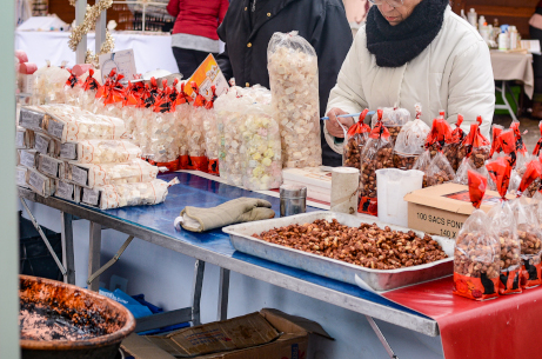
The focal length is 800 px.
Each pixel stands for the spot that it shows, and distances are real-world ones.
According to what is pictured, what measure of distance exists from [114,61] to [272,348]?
1.84 meters

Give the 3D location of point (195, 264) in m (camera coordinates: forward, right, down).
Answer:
(3.11, -0.29, 0.33)

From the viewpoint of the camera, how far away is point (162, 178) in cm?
323

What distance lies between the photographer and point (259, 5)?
406 cm

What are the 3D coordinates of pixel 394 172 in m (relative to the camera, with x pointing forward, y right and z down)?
(2.40, 0.37, -0.02)

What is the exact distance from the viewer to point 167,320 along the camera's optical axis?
9.96 feet

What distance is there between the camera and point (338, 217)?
2.41 metres

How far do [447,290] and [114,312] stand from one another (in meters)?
0.81

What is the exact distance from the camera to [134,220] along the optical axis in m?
2.58

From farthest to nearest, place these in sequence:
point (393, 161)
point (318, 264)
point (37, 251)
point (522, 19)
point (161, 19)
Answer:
point (522, 19) → point (161, 19) → point (37, 251) → point (393, 161) → point (318, 264)

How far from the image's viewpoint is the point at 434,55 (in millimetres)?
3046

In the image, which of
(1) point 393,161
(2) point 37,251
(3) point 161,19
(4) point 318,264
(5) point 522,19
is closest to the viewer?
(4) point 318,264

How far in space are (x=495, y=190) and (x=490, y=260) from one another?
1.66 ft

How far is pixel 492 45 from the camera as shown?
10.2m

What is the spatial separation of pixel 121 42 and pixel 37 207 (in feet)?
15.2

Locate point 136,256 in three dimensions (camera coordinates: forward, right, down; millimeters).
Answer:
(3538, -589, 335)

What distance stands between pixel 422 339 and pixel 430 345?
0.03 metres

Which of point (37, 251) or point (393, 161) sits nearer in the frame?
point (393, 161)

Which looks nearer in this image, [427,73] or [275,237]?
[275,237]

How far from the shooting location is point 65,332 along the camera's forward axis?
69.7 inches

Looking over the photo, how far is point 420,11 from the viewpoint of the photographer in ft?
9.83

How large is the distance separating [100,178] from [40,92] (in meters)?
1.04
